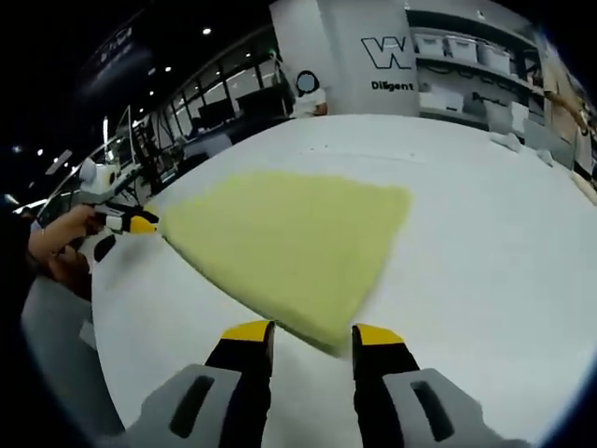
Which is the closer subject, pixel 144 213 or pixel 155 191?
pixel 144 213

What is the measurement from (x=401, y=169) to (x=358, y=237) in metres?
0.186

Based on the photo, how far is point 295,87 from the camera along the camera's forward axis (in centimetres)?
192.7

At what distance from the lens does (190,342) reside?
13.2 cm

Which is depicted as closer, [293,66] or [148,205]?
[148,205]

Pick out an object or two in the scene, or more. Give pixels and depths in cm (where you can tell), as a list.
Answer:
- plain white desk (485, 252)
- plain pale yellow-green cloth garment (284, 233): 21.9 cm

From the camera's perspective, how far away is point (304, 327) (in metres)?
0.134

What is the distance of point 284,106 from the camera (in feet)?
7.129

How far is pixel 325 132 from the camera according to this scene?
588mm

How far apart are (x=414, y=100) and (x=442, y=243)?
8.191 feet

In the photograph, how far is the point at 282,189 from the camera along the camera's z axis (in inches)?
12.07

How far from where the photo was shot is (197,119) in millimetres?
2222

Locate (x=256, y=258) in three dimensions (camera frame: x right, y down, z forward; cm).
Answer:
(-5.4, 2.6, 19.9)

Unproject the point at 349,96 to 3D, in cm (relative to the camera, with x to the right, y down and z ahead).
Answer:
(52.2, -178.2, 207.9)

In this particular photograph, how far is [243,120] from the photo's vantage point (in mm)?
2164

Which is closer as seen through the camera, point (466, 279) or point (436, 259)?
point (466, 279)

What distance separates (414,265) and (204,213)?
0.317 metres

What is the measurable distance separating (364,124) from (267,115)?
209.3cm
